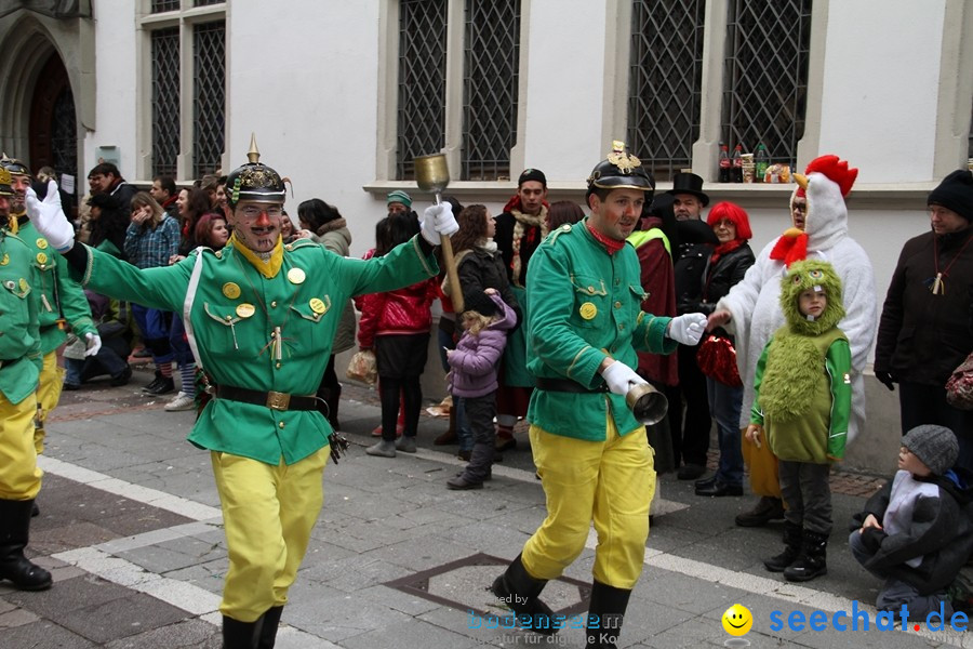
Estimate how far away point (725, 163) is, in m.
8.734
